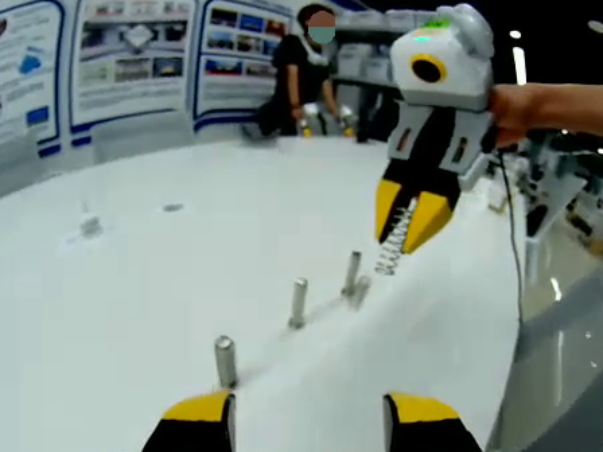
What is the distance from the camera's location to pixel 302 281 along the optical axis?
0.26 metres

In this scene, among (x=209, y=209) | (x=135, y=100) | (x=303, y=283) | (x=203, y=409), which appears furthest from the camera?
(x=135, y=100)

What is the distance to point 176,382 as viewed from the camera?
7.93 inches

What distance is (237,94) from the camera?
2.34 m

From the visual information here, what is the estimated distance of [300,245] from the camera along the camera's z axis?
17.25 inches

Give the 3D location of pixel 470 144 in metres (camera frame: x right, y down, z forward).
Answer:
(0.123, -0.064, 0.179)

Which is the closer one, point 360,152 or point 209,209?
point 209,209

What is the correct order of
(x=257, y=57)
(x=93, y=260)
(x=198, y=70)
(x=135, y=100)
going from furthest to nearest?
(x=257, y=57) → (x=198, y=70) → (x=135, y=100) → (x=93, y=260)

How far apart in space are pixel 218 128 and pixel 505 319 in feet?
8.18

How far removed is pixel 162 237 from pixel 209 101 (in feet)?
7.01

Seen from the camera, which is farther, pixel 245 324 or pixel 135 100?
pixel 135 100

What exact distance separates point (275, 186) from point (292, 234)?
25.1cm

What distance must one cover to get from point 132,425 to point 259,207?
0.45 meters

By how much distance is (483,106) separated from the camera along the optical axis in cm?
17.2

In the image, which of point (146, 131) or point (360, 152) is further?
point (360, 152)

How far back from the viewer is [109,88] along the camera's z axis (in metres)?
1.51

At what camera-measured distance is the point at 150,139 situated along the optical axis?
96.6cm

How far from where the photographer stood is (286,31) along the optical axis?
7.689 feet

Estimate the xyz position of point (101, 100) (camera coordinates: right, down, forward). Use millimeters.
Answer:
(-1383, -937, 1505)

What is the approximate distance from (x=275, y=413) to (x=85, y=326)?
22.5cm

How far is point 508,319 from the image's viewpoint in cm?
31.9

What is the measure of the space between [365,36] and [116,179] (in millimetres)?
2746

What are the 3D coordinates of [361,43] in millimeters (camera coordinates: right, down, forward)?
(642, -2050, 2662)
